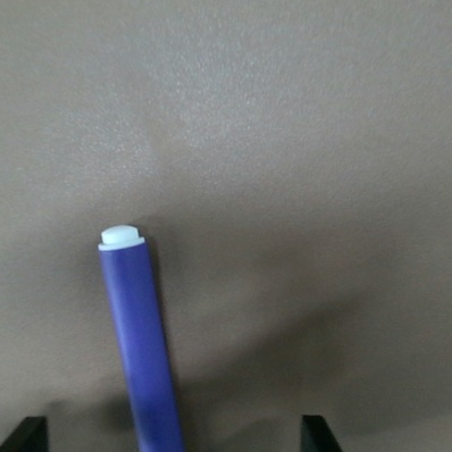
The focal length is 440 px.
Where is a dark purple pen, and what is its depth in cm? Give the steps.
Pixel: (140, 367)
Edge pixels: (126, 383), (171, 373)
Size in pixels = √((171 - 126)² + (383 - 373)²) = 46 px
Actual size ≈ 1.5 cm
Distance = focal length × actual size / size in pixels = 440 × 1.5 / 46 = 14.3 cm
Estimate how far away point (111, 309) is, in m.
0.141
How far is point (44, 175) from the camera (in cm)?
14.1
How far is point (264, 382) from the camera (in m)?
0.151
